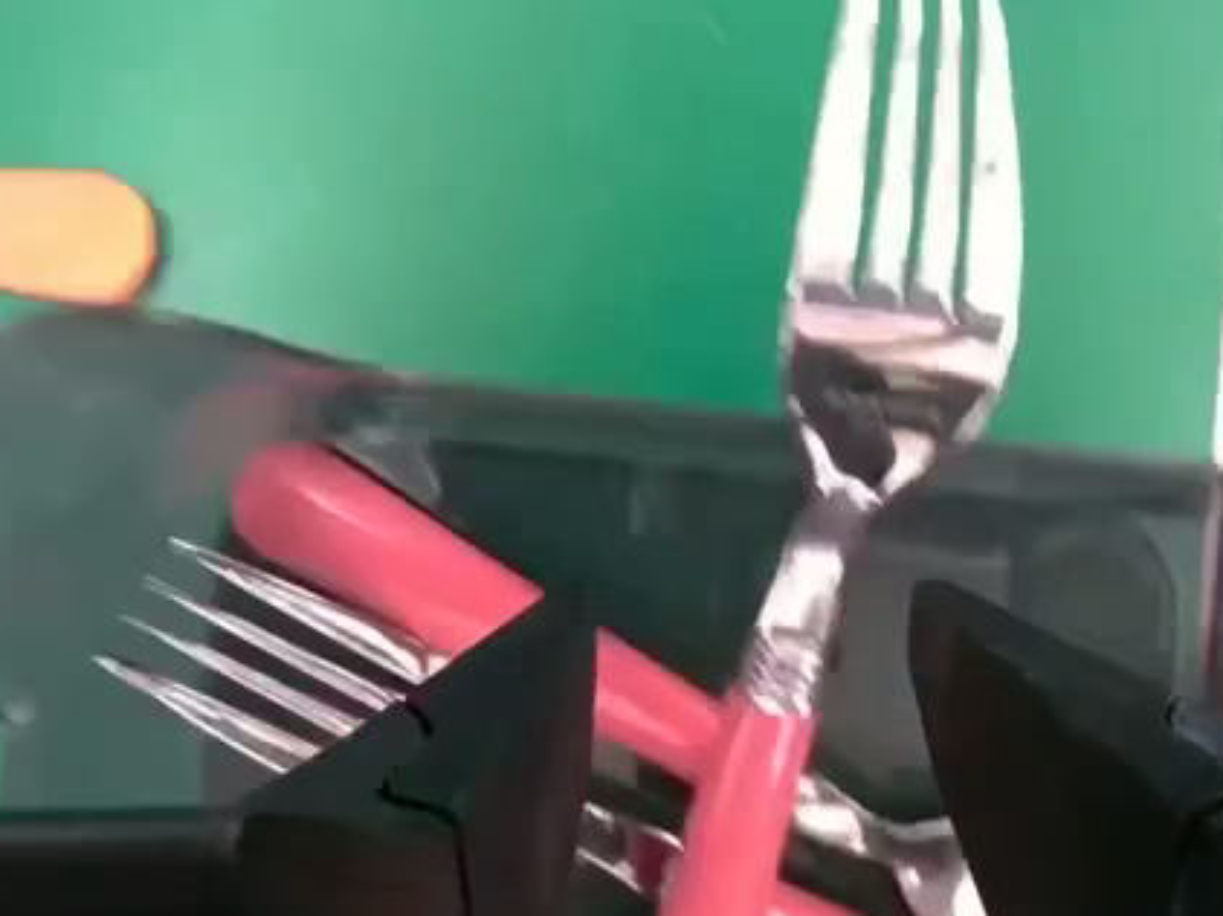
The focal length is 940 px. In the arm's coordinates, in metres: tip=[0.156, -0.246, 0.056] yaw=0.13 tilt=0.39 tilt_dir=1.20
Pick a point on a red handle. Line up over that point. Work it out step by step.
Red handle: pixel (323, 520)
Going straight down, the gripper lands at: (667, 569)
Error right in the picture: about -0.056 m
Error up in the picture: about 0.010 m
Picture right, in the arm's axes = (cos(yaw), sin(yaw)) = (cos(0.13), sin(0.13)) = (0.992, 0.130)
Picture up, in the arm's axes = (-sin(yaw), cos(yaw)) = (-0.130, 0.992)
Move = error right * picture right + error up * picture up = -0.056 * (0.992, 0.130) + 0.010 * (-0.130, 0.992) = (-0.057, 0.003) m
Goal = tip + move = (0.156, -0.246) + (-0.057, 0.003) = (0.099, -0.243) m
Distance to move = sqrt((-0.057)^2 + 0.003^2) = 0.057 m
Lined up to begin with (within 0.02 m)? 0.057 >= 0.02, so no
